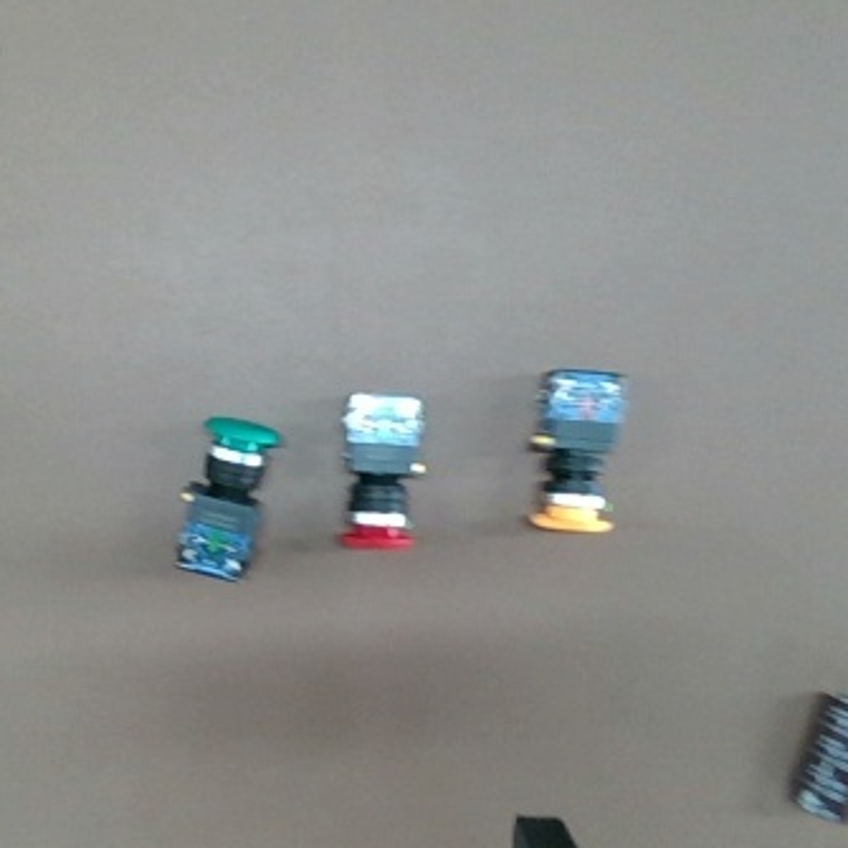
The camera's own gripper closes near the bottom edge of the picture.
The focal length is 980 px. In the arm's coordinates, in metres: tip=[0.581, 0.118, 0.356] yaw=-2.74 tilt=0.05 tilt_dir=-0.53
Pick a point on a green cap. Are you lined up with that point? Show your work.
Green cap: at (246, 436)
Spot straight below the gripper: (294, 547)
Error right in the picture ≈ -0.022 m
Error up in the picture ≈ 0.060 m
Picture right, in the arm's axes = (cos(yaw), sin(yaw)) = (cos(-2.74), sin(-2.74)) = (-0.920, -0.391)
Picture up, in the arm's axes = (-sin(yaw), cos(yaw)) = (0.391, -0.920)
Move = error right × picture right + error up × picture up = -0.022 × (-0.920, -0.391) + 0.060 × (0.391, -0.920) = (0.044, -0.047) m
Target = tip + move = (0.581, 0.118) + (0.044, -0.047) = (0.625, 0.071) m
Distance to move = √(0.044² + (-0.047)²) = 0.064 m
Lined up (within 0.02 m)? 0.064 ≥ 0.02, so no
